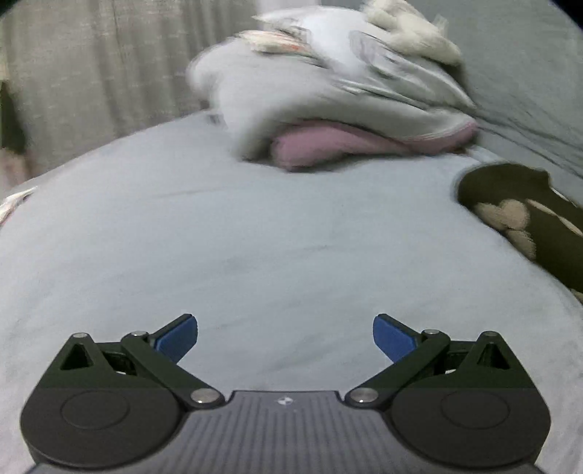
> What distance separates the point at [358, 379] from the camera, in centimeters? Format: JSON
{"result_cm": 20}
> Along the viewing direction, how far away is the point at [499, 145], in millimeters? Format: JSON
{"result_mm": 446}
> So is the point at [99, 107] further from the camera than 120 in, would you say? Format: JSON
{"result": false}
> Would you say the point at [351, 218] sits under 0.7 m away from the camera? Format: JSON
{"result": true}
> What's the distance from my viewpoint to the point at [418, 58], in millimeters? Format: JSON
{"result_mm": 435}
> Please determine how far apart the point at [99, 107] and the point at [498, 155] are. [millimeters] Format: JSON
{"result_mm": 2342}
